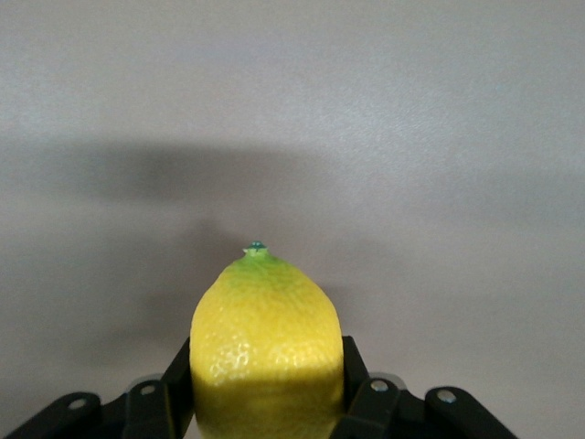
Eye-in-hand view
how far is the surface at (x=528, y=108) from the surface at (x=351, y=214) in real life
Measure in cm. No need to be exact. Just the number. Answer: 11
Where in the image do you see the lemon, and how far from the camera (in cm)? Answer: (x=268, y=352), 11 centimeters
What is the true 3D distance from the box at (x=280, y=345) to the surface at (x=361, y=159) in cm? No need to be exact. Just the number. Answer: not in this picture
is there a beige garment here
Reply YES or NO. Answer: NO
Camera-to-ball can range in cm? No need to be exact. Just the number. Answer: no ball can in this image
